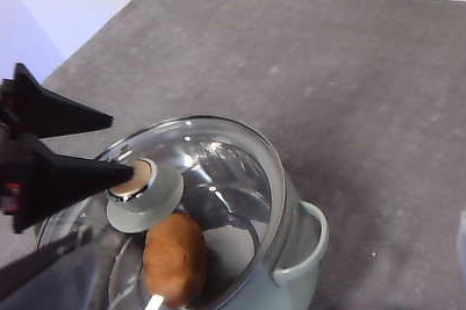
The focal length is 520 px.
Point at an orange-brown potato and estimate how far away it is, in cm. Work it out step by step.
Position in the image: (173, 246)
Opposite edges: (143, 260), (206, 260)
Apparent size = 206 - 143 = 63 px
True size ≈ 5.7 cm
Distance = focal length · true size / apparent size = 520 · 5.7 / 63 = 47.0 cm
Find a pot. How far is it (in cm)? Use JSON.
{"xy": [266, 237], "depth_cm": 42.6}
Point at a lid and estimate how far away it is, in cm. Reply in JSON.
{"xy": [230, 170], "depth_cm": 54.3}
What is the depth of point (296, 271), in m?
0.413
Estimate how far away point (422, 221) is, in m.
0.547
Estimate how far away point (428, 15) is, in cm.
76.4
